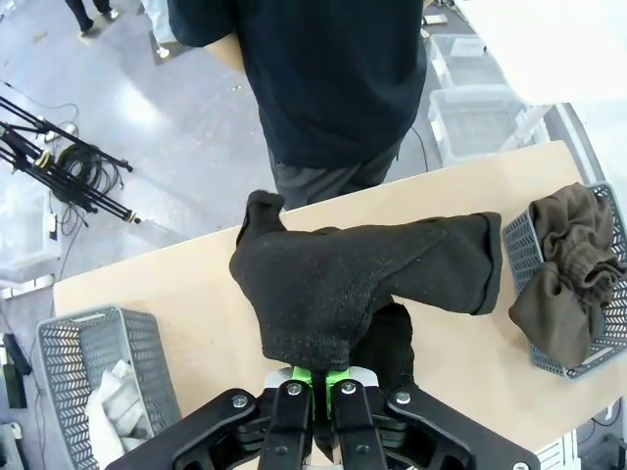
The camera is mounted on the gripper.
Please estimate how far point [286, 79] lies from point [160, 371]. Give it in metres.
Just about 0.527 metres.
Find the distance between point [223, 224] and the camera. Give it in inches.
The depth is 61.7 inches.
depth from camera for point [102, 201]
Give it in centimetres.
Approximately 135.9 centimetres.
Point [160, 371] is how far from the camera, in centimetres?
55.4 centimetres, roughly.
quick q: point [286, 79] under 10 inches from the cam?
no
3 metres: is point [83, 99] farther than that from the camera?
no
